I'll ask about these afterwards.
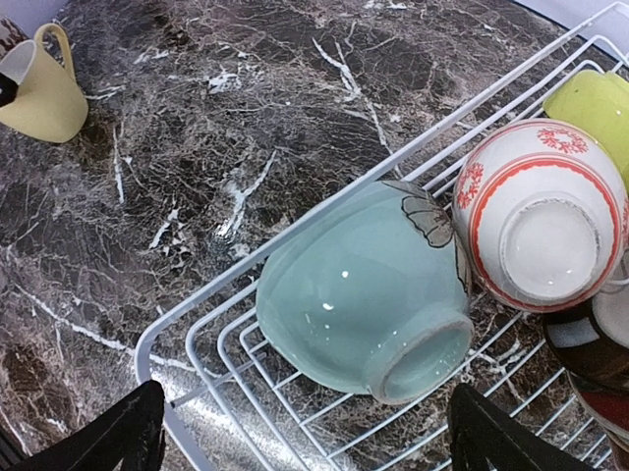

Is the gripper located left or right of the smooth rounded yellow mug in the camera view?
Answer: right
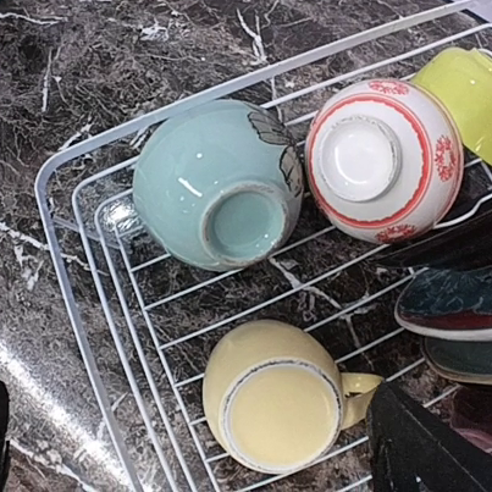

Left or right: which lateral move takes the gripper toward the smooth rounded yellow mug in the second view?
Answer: right
